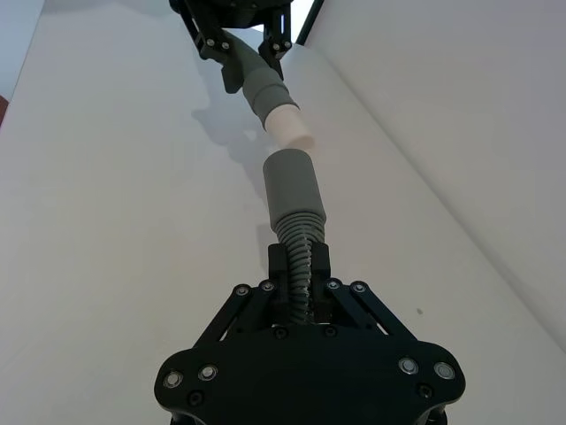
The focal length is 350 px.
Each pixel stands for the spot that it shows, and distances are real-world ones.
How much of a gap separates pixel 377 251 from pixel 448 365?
11.48 inches

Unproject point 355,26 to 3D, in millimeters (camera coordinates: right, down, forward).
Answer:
(164, -428, 792)

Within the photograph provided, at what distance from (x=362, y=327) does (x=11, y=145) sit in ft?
0.96

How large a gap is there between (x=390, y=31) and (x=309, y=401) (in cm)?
76.1

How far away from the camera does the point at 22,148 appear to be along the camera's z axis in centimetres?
26.9

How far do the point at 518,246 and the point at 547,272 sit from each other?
0.05 meters

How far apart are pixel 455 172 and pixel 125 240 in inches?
20.34

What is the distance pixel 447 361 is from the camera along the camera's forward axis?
107 millimetres

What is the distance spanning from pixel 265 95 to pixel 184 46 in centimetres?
35.1

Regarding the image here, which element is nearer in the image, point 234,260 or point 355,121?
point 234,260

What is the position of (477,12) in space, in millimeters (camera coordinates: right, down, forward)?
(299, -310, 535)

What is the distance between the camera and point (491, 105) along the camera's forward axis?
0.52 m

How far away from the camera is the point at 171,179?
1.015ft

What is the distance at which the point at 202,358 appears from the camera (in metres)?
0.11

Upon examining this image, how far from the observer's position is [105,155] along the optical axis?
11.76 inches

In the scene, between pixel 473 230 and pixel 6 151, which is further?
pixel 473 230

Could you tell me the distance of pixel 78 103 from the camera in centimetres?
33.2

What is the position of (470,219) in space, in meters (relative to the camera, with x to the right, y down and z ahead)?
(0.294, 0.011, 0.546)

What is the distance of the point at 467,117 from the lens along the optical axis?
0.55 m

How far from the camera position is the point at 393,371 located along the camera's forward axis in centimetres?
10.3

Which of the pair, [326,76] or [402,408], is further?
[326,76]

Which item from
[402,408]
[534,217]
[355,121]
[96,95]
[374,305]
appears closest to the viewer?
[402,408]

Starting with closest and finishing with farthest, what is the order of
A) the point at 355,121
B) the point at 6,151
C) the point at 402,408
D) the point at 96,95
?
the point at 402,408
the point at 6,151
the point at 96,95
the point at 355,121
